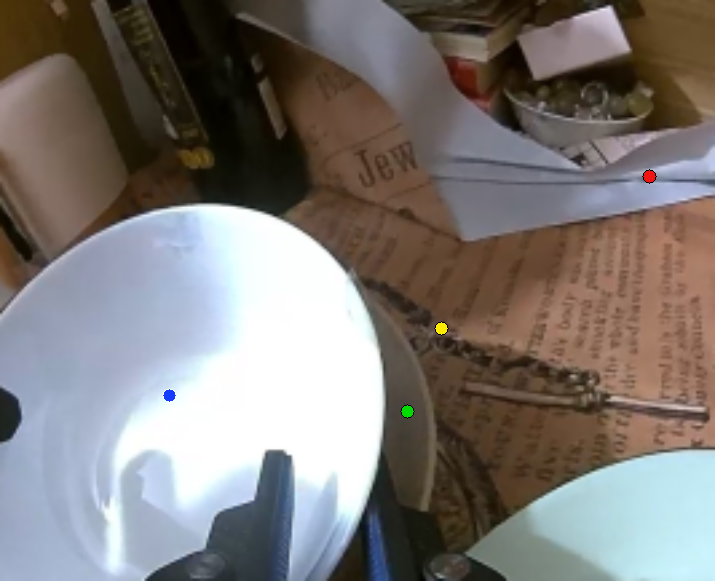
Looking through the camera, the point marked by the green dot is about 130 mm away.
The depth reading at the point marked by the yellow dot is 223 mm.
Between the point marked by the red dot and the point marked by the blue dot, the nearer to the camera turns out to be the point marked by the blue dot.
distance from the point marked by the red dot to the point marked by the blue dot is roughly 293 mm
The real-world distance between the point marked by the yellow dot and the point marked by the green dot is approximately 98 mm.
